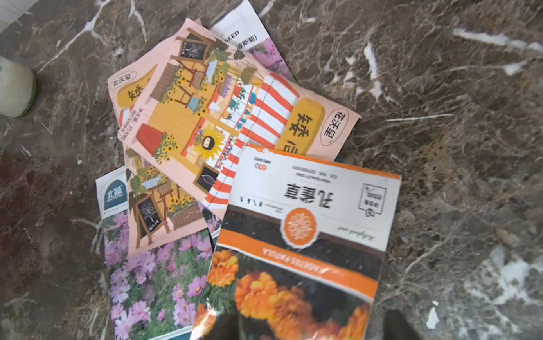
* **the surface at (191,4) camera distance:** 27.2 cm.
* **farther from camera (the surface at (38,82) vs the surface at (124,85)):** The surface at (38,82).
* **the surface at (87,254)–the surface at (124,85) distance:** 15.8 cm.
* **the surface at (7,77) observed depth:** 35.3 cm.
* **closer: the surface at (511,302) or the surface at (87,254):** The surface at (511,302).
